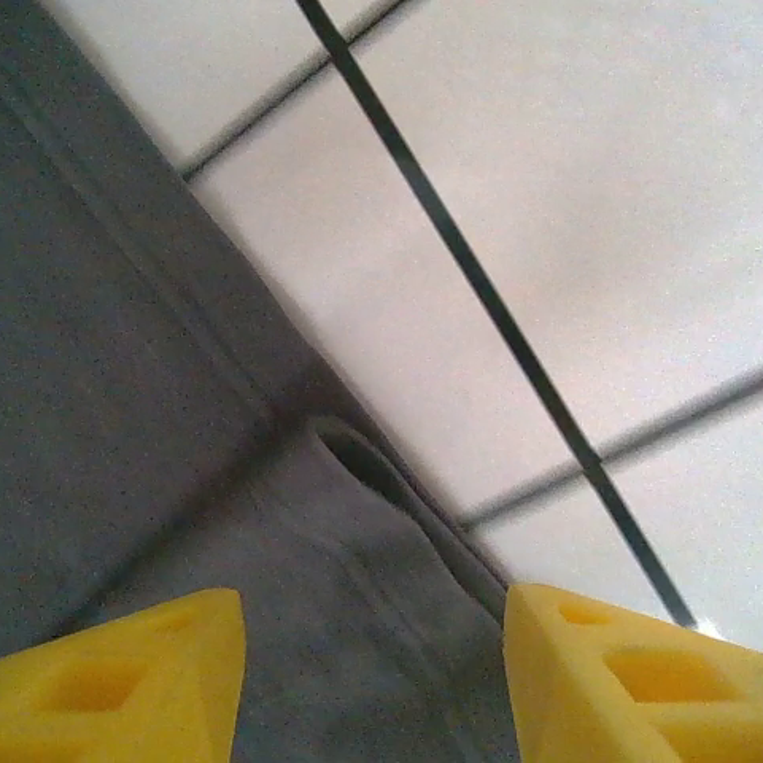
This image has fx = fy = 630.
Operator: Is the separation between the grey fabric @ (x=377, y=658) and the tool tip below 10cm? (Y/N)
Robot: Y
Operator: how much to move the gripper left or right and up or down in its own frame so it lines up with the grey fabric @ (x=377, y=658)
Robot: right by 0.2cm, down by 5.7cm
